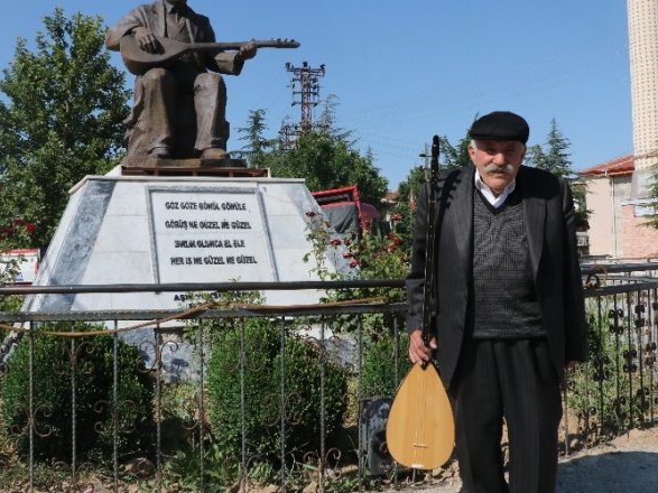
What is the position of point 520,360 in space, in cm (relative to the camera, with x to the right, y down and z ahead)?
(65, 39, 259)

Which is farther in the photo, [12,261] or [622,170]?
[622,170]

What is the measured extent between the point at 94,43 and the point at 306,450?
26825mm

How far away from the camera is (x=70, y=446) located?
4.00 metres

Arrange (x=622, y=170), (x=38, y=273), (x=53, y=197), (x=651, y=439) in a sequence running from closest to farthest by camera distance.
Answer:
(x=651, y=439) → (x=38, y=273) → (x=53, y=197) → (x=622, y=170)

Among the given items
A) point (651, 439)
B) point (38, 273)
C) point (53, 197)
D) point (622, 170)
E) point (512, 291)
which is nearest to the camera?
point (512, 291)

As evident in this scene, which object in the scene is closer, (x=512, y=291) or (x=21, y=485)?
(x=512, y=291)

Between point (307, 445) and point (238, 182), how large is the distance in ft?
11.8

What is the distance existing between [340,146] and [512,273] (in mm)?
34872

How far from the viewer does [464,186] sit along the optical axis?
2.67 meters

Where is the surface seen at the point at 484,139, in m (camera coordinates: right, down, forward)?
(0.52, -0.36, 2.56)

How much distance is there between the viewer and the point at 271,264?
669cm

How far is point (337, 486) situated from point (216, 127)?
4417mm

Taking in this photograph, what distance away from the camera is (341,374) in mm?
4148

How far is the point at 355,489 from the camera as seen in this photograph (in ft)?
12.6

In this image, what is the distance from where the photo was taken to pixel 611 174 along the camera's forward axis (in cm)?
4394

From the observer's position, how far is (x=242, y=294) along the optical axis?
17.9ft

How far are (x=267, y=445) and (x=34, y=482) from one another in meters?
1.17

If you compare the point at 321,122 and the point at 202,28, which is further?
the point at 321,122

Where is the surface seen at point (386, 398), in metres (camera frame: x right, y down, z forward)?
(0.28, 0.76, 3.79)

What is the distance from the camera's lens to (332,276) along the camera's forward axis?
19.1ft

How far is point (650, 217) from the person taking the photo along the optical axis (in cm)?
3701

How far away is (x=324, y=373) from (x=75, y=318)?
1257 mm
